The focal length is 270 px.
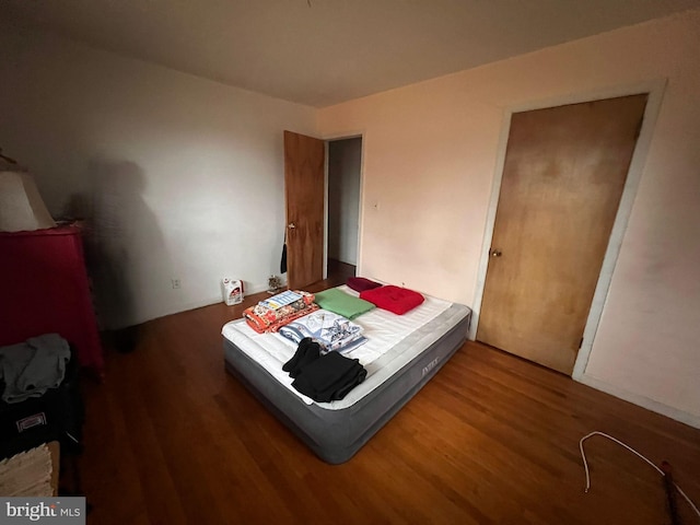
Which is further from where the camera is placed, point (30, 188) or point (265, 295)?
point (265, 295)

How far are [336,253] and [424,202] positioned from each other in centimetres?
275

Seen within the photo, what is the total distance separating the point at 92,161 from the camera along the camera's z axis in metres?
2.23

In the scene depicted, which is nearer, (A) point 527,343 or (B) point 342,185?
(A) point 527,343

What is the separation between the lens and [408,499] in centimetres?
124

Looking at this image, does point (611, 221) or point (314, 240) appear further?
point (314, 240)

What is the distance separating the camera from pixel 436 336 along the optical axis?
199 centimetres

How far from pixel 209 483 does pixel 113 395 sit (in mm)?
1028

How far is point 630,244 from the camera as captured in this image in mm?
1756

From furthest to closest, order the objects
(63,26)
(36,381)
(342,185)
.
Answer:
1. (342,185)
2. (63,26)
3. (36,381)

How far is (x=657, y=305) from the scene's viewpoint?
1.71 metres

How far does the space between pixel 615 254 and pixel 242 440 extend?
260cm

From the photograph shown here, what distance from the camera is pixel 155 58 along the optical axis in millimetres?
2279

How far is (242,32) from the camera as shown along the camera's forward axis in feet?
6.00

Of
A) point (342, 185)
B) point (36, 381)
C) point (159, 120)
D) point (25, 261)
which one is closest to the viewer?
point (36, 381)

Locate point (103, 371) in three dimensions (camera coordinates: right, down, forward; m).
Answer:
(-1.72, 0.76, 1.89)

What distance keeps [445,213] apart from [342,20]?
1697mm

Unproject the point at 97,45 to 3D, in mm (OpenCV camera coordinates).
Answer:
(-1941, -1672, 2090)

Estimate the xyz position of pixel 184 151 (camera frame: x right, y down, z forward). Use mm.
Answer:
(-1632, -1094, 2674)

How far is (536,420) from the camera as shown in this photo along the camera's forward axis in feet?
5.59

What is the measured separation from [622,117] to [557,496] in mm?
2182

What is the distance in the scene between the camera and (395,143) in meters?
2.89

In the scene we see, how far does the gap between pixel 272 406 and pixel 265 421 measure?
0.09 meters
